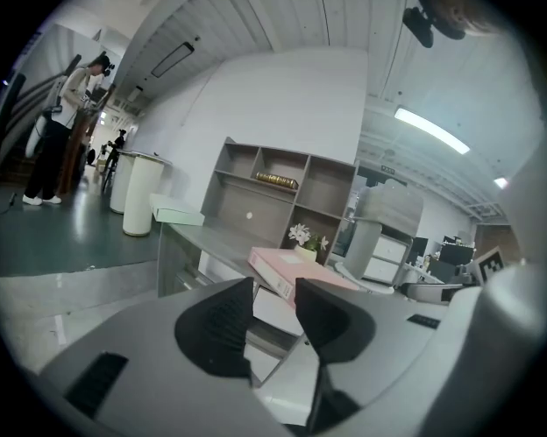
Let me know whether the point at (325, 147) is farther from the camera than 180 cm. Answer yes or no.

no

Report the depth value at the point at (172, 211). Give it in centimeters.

Maybe 51.3 cm.

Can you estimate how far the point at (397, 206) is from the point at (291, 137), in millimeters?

About 844 mm, straight-line.

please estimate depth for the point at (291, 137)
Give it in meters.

Close to 0.819 m.

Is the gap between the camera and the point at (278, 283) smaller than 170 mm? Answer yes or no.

no

